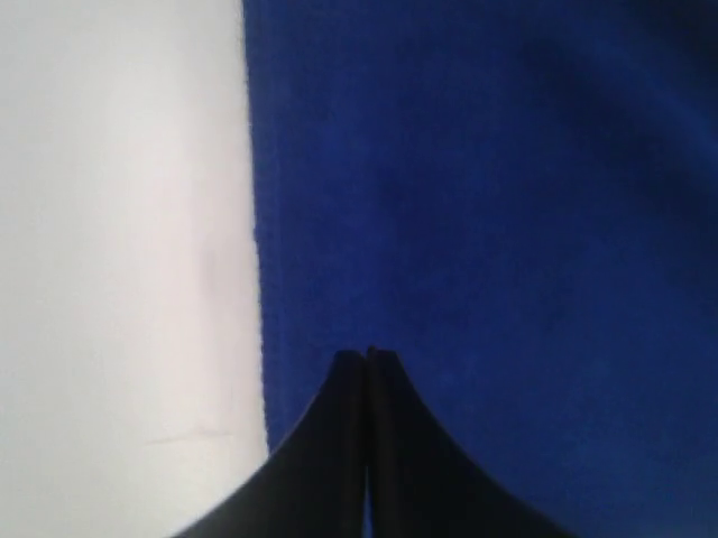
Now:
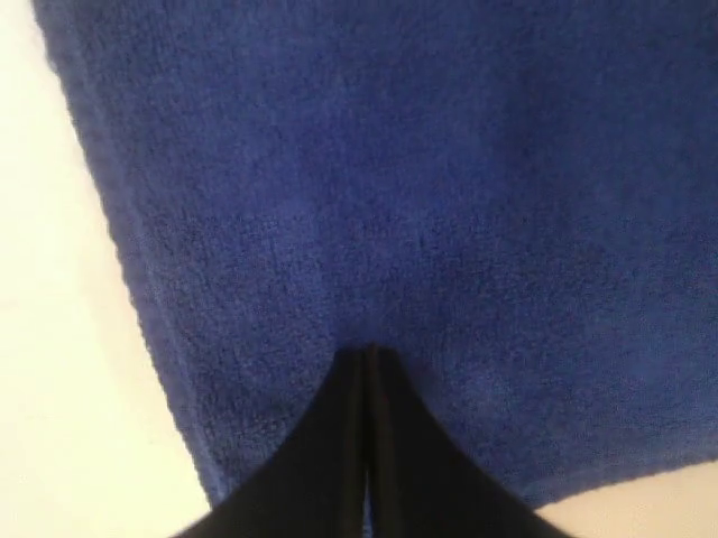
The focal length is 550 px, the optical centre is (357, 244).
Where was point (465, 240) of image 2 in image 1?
[486, 422]
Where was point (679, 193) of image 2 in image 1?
[633, 401]
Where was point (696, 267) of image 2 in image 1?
[644, 452]
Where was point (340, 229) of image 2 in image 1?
hidden
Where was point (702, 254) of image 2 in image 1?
[649, 444]
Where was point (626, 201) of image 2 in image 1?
[597, 403]
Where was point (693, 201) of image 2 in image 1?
[642, 407]
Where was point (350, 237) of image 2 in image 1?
hidden
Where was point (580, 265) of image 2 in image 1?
[565, 445]
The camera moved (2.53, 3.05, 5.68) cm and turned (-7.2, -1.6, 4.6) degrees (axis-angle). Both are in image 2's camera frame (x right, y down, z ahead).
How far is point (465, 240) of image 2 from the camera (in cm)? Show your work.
Same point in image 1: (486, 422)
Lens distortion: small
Corrected for the turn = (486, 422) rotated by (7.2, 1.6, -4.6) degrees = (509, 338)
Shift in y = 338 − 240 = 98 px
Pixels from centre = 338 − 244 = 94 px
Depth = (focal length × move down − pixels from centre × move ahead) ÷ shift = (550 × 3.05 − 94 × 5.68) ÷ 98 = (1677.5 − 533.92) ÷ 98 = 1143.58 ÷ 98 = 11.7 cm
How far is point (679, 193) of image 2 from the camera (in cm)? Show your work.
Same point in image 1: (633, 401)
Lens distortion: small
Corrected for the turn = (633, 401) rotated by (7.2, 1.6, -4.6) degrees = (654, 308)
Shift in y = 308 − 193 = 115 px
Pixels from centre = 308 − 244 = 64 px
Depth = (focal length × move down − pixels from centre × move ahead) ÷ shift = (550 × 3.05 − 64 × 5.68) ÷ 115 = (1677.5 − 363.52) ÷ 115 = 1313.98 ÷ 115 = 11.4 cm
